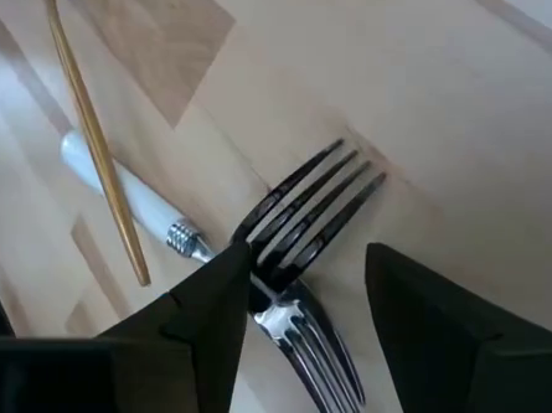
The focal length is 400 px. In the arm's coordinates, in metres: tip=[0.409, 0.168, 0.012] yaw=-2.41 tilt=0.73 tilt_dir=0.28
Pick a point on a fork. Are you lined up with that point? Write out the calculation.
Fork: pixel (287, 313)
Going straight down, the gripper lands at: (310, 259)
Offset right in the picture ~ -0.007 m
Offset up in the picture ~ -0.017 m
Picture right, in the arm's axes = (cos(yaw), sin(yaw)) = (cos(-2.41), sin(-2.41)) = (-0.744, -0.668)
Picture up, in the arm's axes = (-sin(yaw), cos(yaw)) = (0.668, -0.744)
Move = offset right * picture right + offset up * picture up = -0.007 * (-0.744, -0.668) + (-0.017) * (0.668, -0.744) = (-0.006, 0.017) m
New position = tip + move = (0.409, 0.168) + (-0.006, 0.017) = (0.403, 0.185) m
Length of the move = sqrt((-0.006)**2 + 0.017**2) = 0.018 m
Lined up (within 0.02 m)? 0.018 < 0.02, so yes
